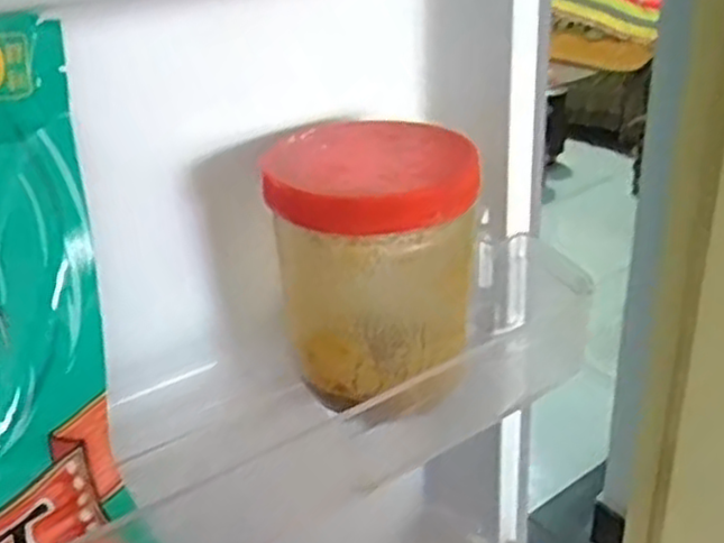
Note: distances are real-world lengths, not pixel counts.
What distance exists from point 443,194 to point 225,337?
5.25 inches

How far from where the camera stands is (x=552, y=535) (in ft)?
6.116

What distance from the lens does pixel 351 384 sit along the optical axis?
0.331 m

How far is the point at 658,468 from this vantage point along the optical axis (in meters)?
1.639

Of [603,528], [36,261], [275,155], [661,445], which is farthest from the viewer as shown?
[603,528]

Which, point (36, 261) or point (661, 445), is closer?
point (36, 261)

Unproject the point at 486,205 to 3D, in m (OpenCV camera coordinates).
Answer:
(0.058, -0.030, 0.388)

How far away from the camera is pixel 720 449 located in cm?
112.4

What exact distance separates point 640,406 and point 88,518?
4.723ft

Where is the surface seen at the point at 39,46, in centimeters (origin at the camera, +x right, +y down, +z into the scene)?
(-10.9, -7.6, 28.4)

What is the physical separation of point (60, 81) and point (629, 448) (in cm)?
156.5

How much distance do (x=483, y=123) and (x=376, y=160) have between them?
78 mm

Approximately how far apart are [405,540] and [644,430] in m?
1.245

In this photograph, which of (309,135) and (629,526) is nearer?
(309,135)

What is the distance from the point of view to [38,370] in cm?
28.9

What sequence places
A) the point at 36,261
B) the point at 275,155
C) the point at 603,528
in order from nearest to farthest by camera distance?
the point at 36,261 < the point at 275,155 < the point at 603,528

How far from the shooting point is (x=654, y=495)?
167.7cm

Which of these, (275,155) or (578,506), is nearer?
(275,155)

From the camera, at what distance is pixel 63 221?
29.2 centimetres

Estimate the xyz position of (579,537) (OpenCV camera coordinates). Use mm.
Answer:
(472, 577, 1824)

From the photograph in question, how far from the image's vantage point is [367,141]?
336 mm

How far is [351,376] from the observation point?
12.94 inches

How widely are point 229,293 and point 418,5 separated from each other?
157 millimetres
